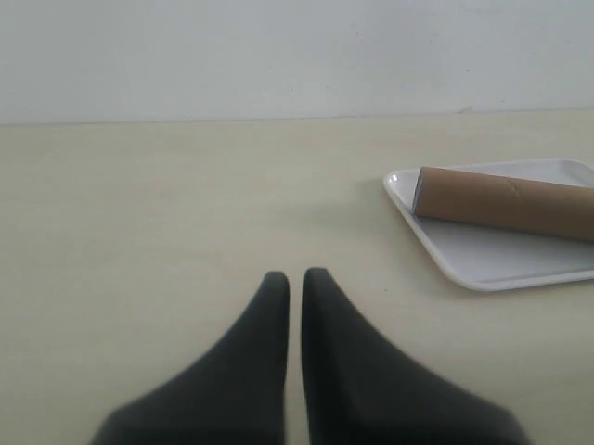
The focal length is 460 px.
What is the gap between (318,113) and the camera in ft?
2.25

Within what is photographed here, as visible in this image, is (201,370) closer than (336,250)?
Yes

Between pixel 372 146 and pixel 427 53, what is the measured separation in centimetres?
16.9

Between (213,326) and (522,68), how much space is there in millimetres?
602

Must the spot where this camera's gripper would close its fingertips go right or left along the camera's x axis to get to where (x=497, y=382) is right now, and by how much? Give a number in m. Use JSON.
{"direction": "right", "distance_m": 0.132}

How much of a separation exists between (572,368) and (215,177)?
0.38m

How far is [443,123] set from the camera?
0.67 meters

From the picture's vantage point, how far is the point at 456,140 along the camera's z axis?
2.045 ft

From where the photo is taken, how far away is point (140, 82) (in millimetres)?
629

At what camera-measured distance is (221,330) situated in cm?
33.6

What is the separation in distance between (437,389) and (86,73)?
2.154 feet

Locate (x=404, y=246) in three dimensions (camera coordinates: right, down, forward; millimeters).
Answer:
(101, 41, 424)

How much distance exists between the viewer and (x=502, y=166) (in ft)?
1.80

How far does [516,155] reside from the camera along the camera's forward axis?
585 mm

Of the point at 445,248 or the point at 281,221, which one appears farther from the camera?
the point at 281,221

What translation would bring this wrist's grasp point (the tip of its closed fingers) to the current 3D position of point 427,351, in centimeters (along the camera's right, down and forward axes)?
(9.1, 7.4, 20.4)

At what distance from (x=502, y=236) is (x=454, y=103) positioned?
328 millimetres

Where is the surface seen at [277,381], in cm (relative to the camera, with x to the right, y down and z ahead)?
(-0.3, 2.6, 6.6)

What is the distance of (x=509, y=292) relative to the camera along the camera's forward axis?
375 mm

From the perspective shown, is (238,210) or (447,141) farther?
(447,141)

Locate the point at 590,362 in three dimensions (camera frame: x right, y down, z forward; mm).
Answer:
(204, 111, 318)

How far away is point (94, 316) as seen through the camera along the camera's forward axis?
0.35 m

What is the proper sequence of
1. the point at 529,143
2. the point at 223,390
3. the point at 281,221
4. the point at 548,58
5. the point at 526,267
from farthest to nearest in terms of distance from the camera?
the point at 548,58, the point at 529,143, the point at 281,221, the point at 526,267, the point at 223,390

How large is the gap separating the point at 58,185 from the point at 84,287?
0.18 meters

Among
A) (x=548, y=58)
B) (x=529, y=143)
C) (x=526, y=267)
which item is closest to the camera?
(x=526, y=267)

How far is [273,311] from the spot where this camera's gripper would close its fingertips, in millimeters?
31

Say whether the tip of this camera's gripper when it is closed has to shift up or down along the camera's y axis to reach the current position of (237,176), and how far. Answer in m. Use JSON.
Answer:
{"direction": "up", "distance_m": 0.061}
